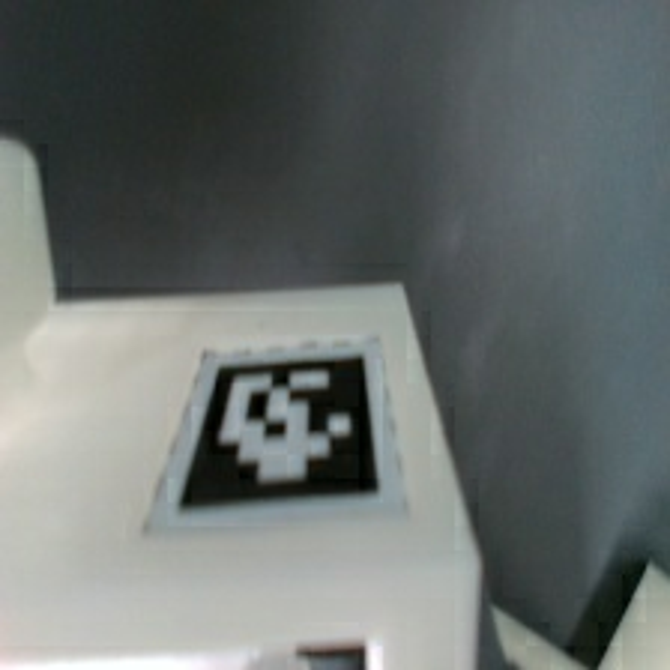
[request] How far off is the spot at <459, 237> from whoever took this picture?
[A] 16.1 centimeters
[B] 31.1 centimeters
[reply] A
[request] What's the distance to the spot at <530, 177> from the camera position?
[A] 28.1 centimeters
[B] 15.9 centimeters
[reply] B
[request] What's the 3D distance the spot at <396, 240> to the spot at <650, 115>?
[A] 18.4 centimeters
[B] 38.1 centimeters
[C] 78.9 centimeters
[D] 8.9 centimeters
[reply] D
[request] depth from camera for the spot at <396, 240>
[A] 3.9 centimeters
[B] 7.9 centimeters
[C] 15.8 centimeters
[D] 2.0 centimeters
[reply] C
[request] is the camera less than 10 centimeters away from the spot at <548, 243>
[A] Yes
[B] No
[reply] B
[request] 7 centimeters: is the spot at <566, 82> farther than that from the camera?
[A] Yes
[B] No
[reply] A
